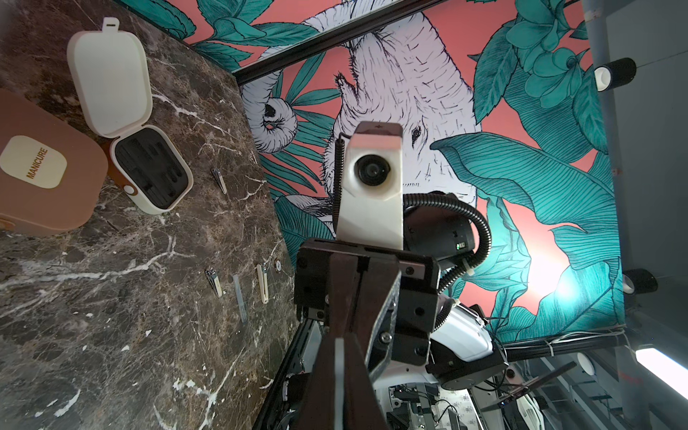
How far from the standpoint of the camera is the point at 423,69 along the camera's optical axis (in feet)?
2.258

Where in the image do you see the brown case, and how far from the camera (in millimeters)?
(75, 208), 242 millimeters

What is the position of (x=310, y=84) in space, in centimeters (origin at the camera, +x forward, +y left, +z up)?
(74.6, 8.3, 36.1)

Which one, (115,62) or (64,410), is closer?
(64,410)

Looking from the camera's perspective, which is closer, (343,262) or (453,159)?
(343,262)

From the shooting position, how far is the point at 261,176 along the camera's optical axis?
0.720 meters

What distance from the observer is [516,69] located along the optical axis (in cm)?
65.0

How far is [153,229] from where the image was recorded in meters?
0.348

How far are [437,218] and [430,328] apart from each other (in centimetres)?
9.7

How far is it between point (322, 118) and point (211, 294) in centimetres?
55.3

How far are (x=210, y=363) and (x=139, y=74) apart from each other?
41.2cm

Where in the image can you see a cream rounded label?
(33, 167)

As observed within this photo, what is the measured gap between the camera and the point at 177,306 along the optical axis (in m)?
0.356

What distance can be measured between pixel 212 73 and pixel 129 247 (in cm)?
46.4

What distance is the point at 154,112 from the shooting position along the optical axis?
0.400 meters

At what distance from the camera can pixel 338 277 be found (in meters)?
0.142

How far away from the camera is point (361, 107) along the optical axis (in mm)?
733

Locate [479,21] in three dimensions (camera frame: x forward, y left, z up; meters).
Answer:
(0.648, -0.383, 0.473)

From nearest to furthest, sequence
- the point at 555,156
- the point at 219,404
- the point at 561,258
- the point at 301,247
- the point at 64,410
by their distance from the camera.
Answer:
1. the point at 301,247
2. the point at 64,410
3. the point at 219,404
4. the point at 555,156
5. the point at 561,258
